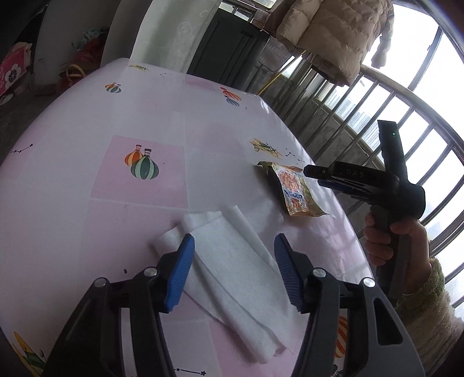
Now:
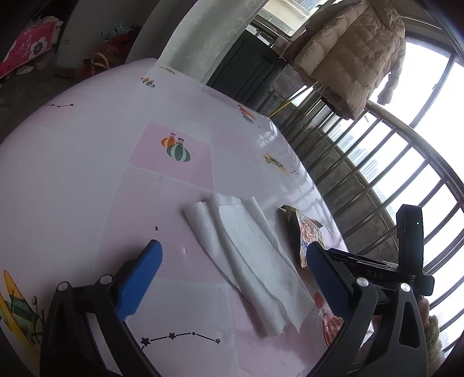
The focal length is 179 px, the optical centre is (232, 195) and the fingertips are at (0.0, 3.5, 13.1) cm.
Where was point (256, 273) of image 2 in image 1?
[240, 300]
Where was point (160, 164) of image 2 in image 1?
[124, 189]
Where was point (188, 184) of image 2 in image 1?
[156, 206]
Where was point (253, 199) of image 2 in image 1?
[236, 208]
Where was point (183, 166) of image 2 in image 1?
[151, 185]
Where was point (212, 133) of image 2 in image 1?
[187, 131]
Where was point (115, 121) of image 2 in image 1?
[75, 149]
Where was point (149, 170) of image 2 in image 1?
[112, 202]
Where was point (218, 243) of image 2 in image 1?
[193, 274]
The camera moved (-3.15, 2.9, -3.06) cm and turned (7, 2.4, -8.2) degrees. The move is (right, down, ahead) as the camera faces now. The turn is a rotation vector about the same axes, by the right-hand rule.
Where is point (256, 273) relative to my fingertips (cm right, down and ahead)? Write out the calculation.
Match in image 1: (240, 300)
Lens distortion: too large to triangulate
Estimated depth: about 14.6 cm
Right of the camera: about 2.2 cm
Down from the camera: about 6.9 cm
Offset = (right, down, depth) - fingertips = (2.2, 6.9, 14.6) - (0.0, 3.5, 13.1) = (2.2, 3.4, 1.5) cm
Would closing now pinch that exact spot? no
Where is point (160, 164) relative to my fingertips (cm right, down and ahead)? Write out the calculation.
Match in image 1: (124, 189)
Lens distortion: too large to triangulate
Estimated depth: about 16.5 cm
Right of the camera: about -7.1 cm
Down from the camera: about -3.1 cm
Offset = (right, down, depth) - fingertips = (-7.1, -3.1, 16.5) - (0.0, 3.5, 13.1) = (-7.1, -6.6, 3.4) cm
Would closing now pinch that exact spot? no
